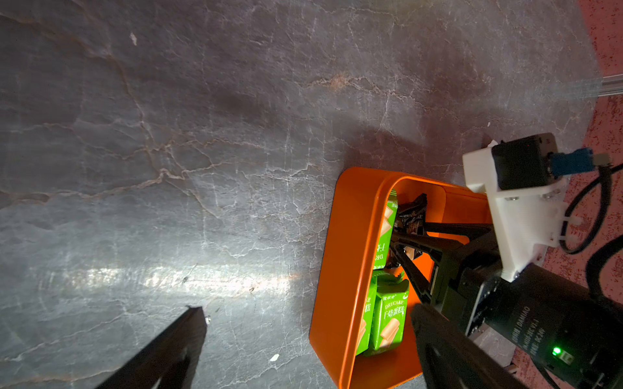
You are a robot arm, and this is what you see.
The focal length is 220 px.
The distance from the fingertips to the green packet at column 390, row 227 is 13.6 cm.
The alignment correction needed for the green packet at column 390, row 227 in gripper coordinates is 7.6 cm right and 3.3 cm down.
